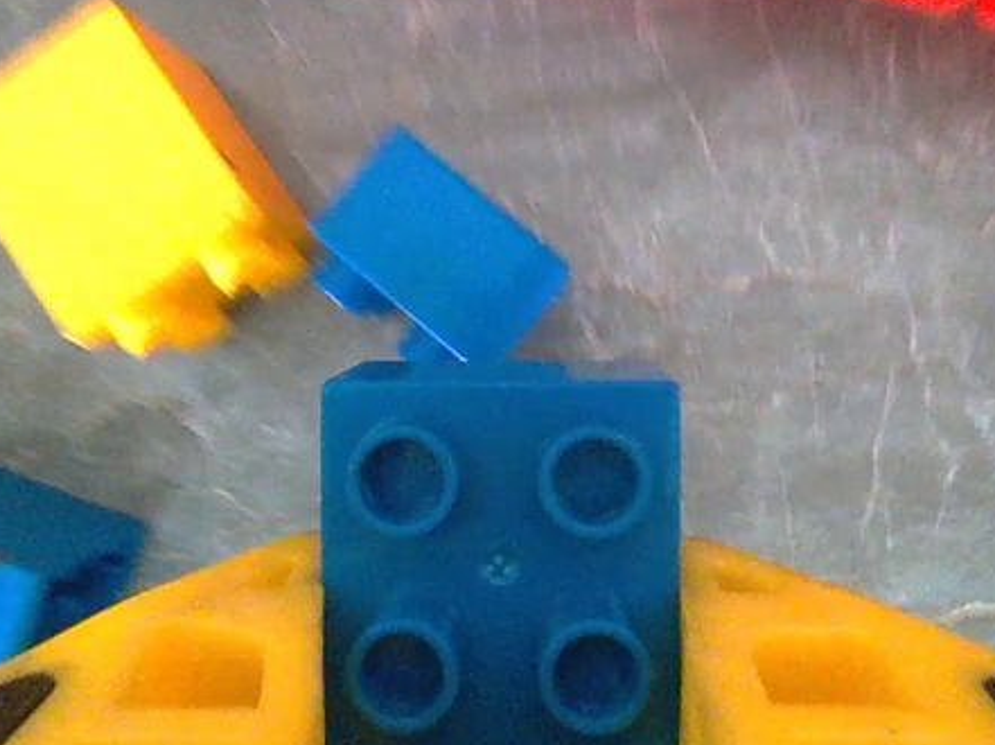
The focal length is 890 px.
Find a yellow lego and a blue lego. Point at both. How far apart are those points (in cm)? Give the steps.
Yellow lego: at (131, 199), depth ≈ 12.2 cm
Blue lego: at (502, 495), depth ≈ 7.5 cm
Difference across the image ≈ 5.9 cm
Depth difference = 12.2 − 7.5 = 4.7 cm
Straight-line distance = √(difference across the image² + depth difference²) = √(5.9² + 4.7²) = 7.5 cm
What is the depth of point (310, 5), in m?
0.156
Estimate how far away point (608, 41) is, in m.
0.152
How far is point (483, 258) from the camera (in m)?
0.119
